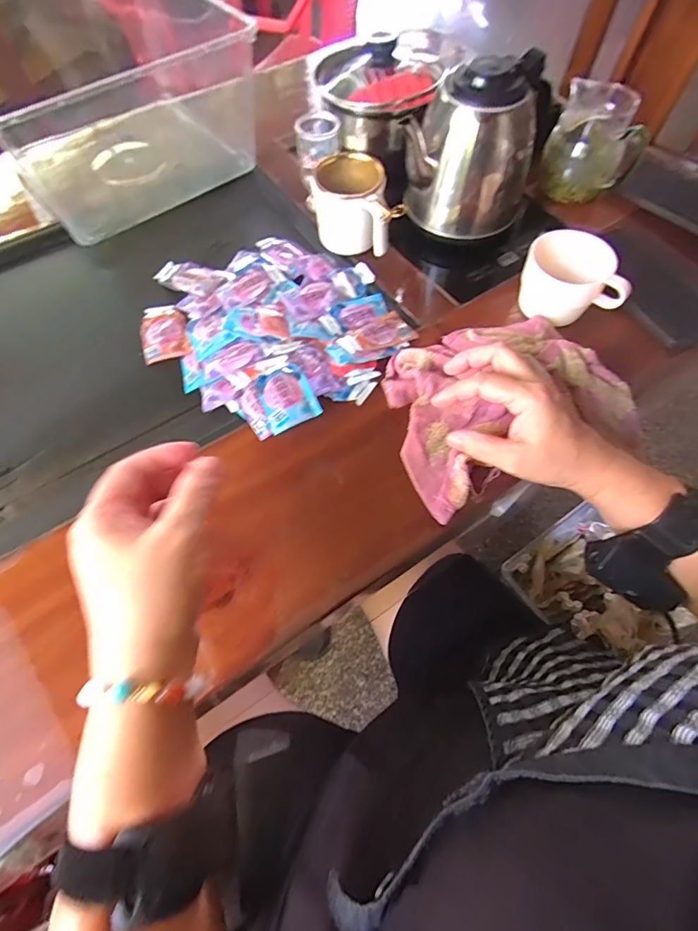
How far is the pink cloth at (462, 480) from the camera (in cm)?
40.8
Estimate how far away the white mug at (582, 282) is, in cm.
46.3
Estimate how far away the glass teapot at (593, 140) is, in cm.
54.5
